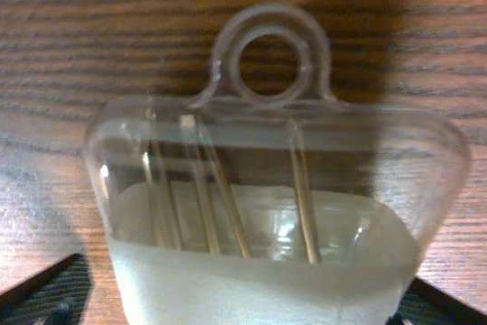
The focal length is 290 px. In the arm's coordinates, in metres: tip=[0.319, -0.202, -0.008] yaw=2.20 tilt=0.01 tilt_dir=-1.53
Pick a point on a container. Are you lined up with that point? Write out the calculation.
Container: pixel (275, 197)
Where the gripper would land: (221, 263)
Offset right in the picture ≈ 0.015 m
Offset up in the picture ≈ 0.029 m
Picture right, in the arm's axes = (cos(yaw), sin(yaw)) = (cos(2.20), sin(2.20)) = (-0.589, 0.808)
Picture up, in the arm's axes = (-sin(yaw), cos(yaw)) = (-0.808, -0.589)
Move = offset right × picture right + offset up × picture up = 0.015 × (-0.589, 0.808) + 0.029 × (-0.808, -0.589) = (-0.032, -0.005) m
New position = tip + move = (0.319, -0.202) + (-0.032, -0.005) = (0.287, -0.207) m
Length of the move = √((-0.032)² + (-0.005)²) = 0.032 m
Lined up (within 0.02 m)? 0.032 ≥ 0.02, so no
